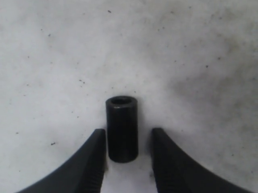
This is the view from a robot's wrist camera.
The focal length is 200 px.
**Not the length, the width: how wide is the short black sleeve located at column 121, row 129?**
approximately 0.7 inches

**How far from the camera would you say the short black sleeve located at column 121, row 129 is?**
approximately 4.1 inches

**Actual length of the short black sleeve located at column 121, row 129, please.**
approximately 1.5 inches

